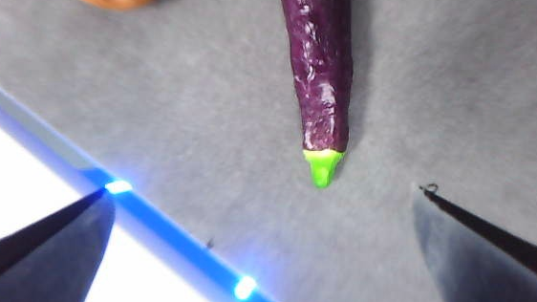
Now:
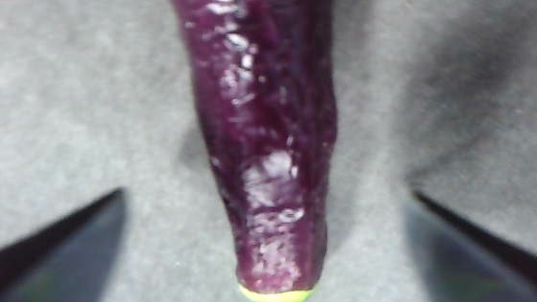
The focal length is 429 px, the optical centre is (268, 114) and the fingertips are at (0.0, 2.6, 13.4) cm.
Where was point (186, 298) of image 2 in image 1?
[272, 179]
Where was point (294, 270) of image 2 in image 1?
[330, 138]
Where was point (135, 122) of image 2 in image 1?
[254, 80]
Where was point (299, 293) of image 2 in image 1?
[333, 153]
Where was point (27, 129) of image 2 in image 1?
[200, 85]
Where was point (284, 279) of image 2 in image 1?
[325, 142]
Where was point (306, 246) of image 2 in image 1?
[336, 124]
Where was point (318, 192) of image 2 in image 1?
[342, 94]
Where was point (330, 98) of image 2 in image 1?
[349, 56]
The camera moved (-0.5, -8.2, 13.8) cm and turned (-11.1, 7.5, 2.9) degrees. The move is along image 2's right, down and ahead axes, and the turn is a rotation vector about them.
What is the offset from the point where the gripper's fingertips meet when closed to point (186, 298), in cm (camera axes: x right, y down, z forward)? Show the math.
Match in image 1: (272, 179)
Lens distortion: small
Without the rotation = (272, 179) rotated by (11.1, -7.5, -2.9) degrees = (217, 97)
Disparity in y = 97 - 298 = -201 px
Pixels from centre = 97 - 114 = -17 px
Depth = (focal length * move down - pixels from centre * move ahead) / disparity = (429 * (-8.2) - (-17) * 13.8) / (-201) = (-3517.8 - (-234.6)) / (-201) = -3283.2 / (-201) = 16.3 cm
Right of the camera = (x - centre x) * depth / focal length = (186 - 268) * 16.3 / 429 = -3.1 cm
Down from the camera = (y - centre y) * depth / focal length = (298 - 114) * 16.3 / 429 = 7.0 cm
From the fingertips = (right, down, depth) - fingertips = (-3.1, 7.0, 16.3) - (0.0, 2.6, 13.4) = (-3.1, 4.4, 2.9) cm
Between the fingers? no
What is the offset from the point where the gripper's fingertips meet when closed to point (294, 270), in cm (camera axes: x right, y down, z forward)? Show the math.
Match in image 1: (330, 138)
Lens distortion: small
Without the rotation = (330, 138) rotated by (11.1, -7.5, -2.9) degrees = (273, 53)
Disparity in y = 53 - 270 = -217 px
Pixels from centre = 53 - 114 = -61 px
Depth = (focal length * move down - pixels from centre * move ahead) / disparity = (429 * (-8.2) - (-61) * 13.8) / (-217) = (-3517.8 - (-841.8)) / (-217) = -2676 / (-217) = 12.3 cm
Right of the camera = (x - centre x) * depth / focal length = (294 - 268) * 12.3 / 429 = 0.7 cm
Down from the camera = (y - centre y) * depth / focal length = (270 - 114) * 12.3 / 429 = 4.5 cm
From the fingertips = (right, down, depth) - fingertips = (0.7, 4.5, 12.3) - (0.0, 2.6, 13.4) = (0.7, 1.9, -1.1) cm
Between the fingers? maybe
